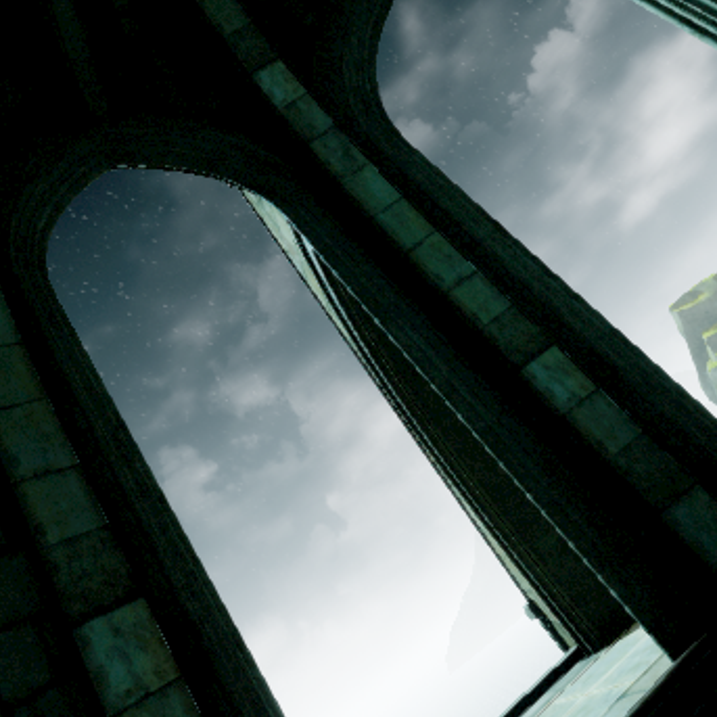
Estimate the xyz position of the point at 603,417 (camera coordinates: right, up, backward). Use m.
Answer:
(1.61, -0.35, -4.73)

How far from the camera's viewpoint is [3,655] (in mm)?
2973

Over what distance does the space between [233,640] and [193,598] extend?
1.00 feet

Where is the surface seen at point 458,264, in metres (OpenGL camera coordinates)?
(0.77, 0.76, -5.24)

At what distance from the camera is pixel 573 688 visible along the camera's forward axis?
6.64 metres

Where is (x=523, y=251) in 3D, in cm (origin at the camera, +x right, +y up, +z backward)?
(136, 91, -563)

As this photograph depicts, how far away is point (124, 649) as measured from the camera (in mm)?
3211

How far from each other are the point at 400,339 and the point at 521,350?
952 millimetres

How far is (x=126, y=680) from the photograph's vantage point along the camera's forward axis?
3133 millimetres

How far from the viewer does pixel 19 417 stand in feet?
12.0

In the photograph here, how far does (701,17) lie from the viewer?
5205 mm

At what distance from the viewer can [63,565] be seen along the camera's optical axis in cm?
329

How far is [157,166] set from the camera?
613cm

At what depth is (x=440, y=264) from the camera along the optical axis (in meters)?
5.26

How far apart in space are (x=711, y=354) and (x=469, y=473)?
71238mm

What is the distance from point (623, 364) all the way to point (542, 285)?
0.83 m
